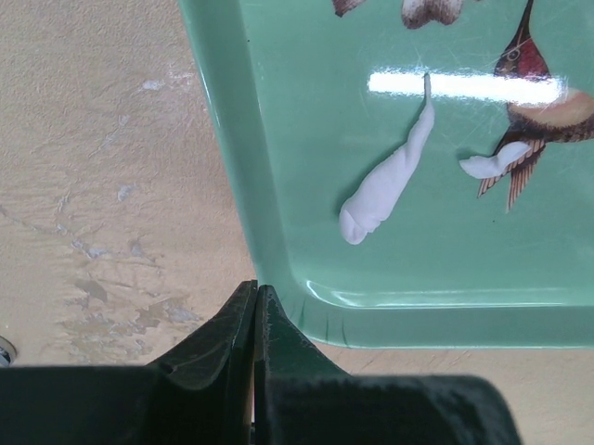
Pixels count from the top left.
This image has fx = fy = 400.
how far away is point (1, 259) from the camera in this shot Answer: Roughly 20.0 centimeters from the viewpoint.
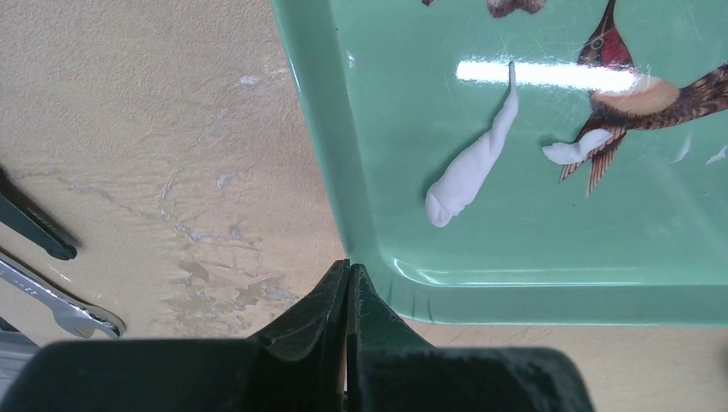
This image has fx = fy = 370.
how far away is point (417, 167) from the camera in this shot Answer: Roughly 14.9 centimeters from the viewpoint.
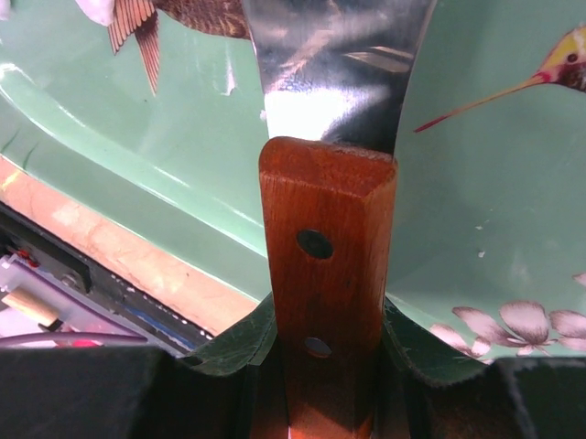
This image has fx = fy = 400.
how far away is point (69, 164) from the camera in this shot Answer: Roughly 18.2 centimeters from the viewpoint.
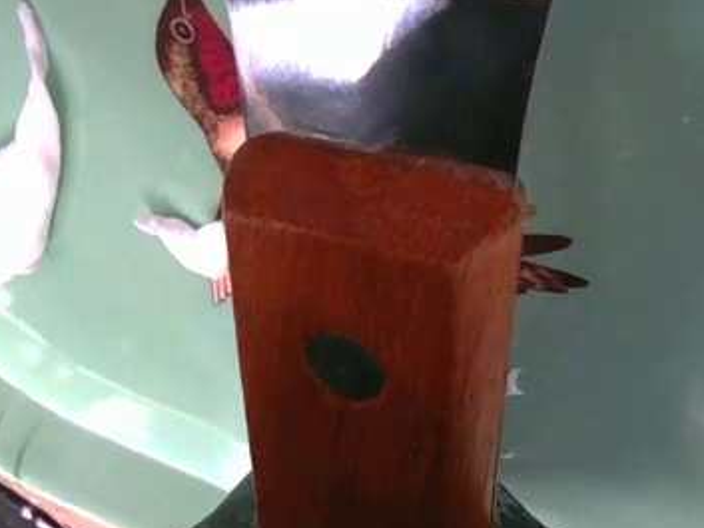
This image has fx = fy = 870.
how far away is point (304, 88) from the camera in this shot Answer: Roughly 7.7 centimeters from the viewpoint.
